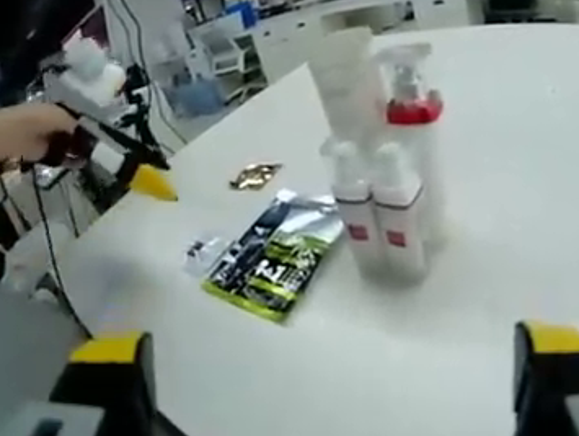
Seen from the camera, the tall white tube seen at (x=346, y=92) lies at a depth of 0.236 m.
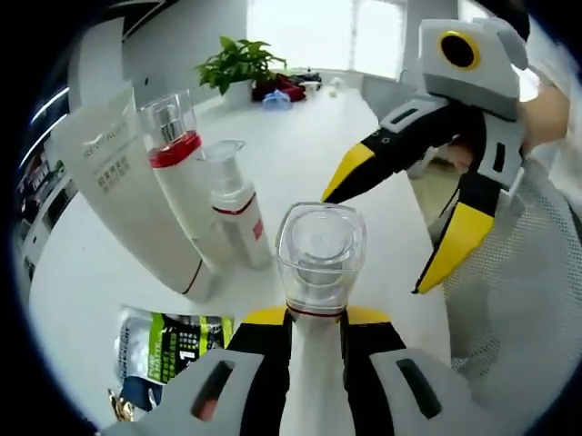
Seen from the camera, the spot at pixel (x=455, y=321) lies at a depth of 0.142 m.
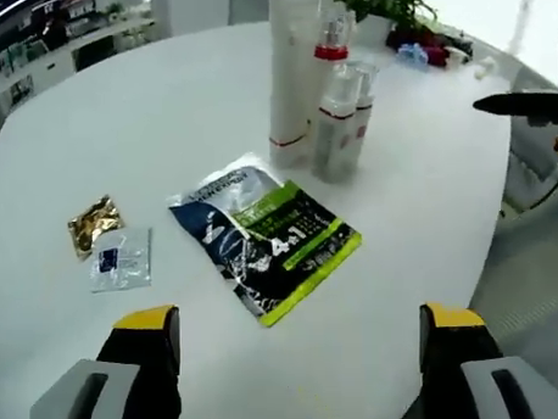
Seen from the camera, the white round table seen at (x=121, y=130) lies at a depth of 0.341 m.
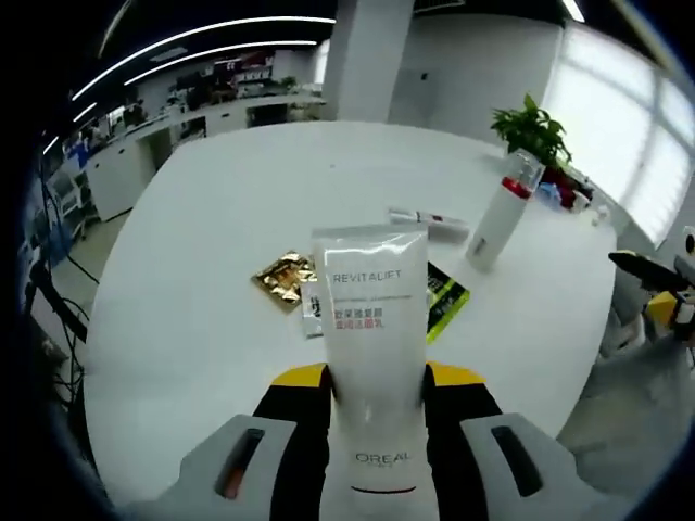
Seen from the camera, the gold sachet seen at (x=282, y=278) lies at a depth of 0.233 m.
